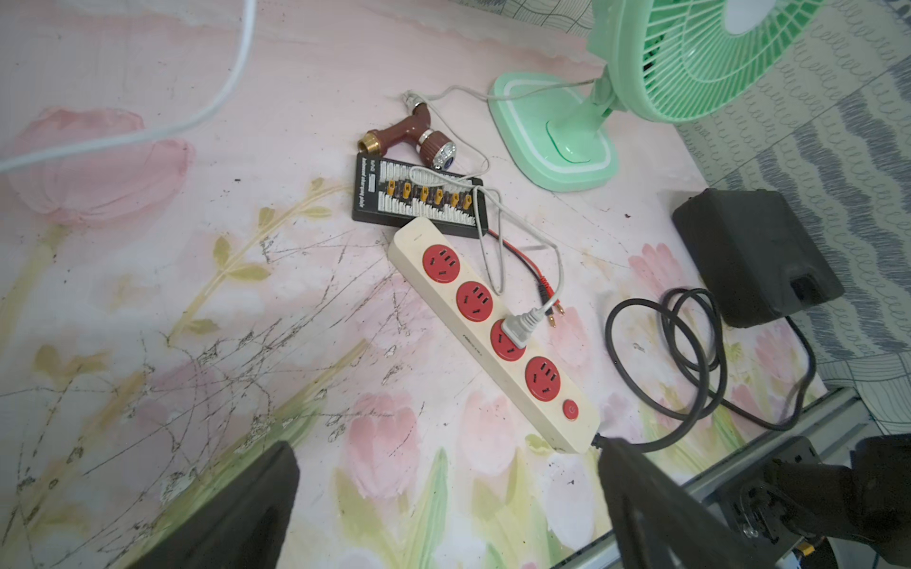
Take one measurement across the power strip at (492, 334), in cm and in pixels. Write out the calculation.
Actual span ≈ 25.0 cm
Opposite edges: (401, 228), (589, 445)
Span in the image = sqrt((589 - 401)^2 + (445 - 228)^2) = 287 px
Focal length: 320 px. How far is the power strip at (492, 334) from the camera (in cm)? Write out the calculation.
Distance = focal length * actual span / span in the image = 320 * 25.0 / 287 = 27.9 cm
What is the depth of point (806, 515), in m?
0.320
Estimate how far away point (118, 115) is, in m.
0.274
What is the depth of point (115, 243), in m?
0.240
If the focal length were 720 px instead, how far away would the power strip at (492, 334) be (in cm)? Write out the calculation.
Distance = focal length * actual span / span in the image = 720 * 25.0 / 287 = 62.7 cm
